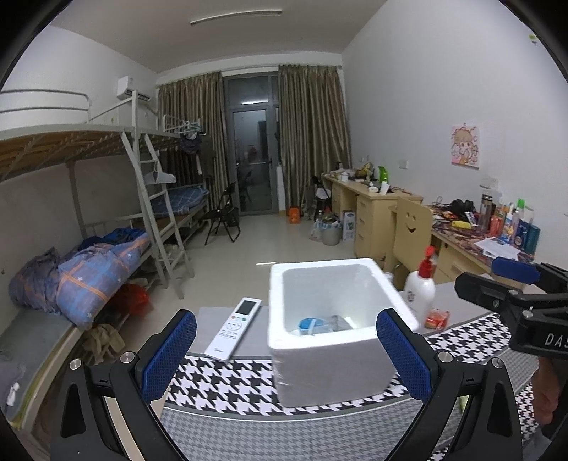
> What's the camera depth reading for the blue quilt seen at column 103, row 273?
Roughly 87 cm.
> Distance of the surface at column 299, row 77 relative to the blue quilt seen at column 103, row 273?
Roughly 387 cm.
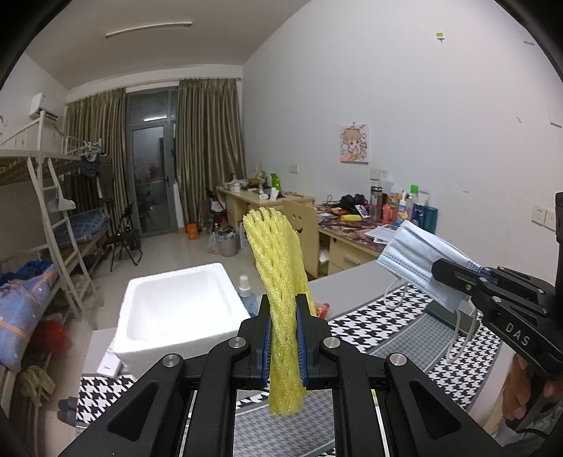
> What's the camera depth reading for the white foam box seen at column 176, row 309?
Roughly 34 cm.
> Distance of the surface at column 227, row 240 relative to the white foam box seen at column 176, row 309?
Roughly 224 cm.
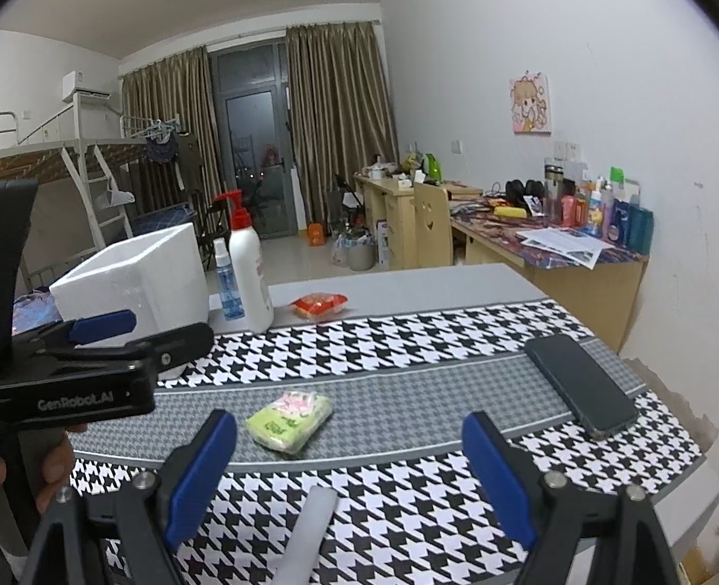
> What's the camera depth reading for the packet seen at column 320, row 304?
Roughly 45 cm.
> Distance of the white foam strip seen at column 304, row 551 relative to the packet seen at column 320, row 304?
Roughly 34 cm.
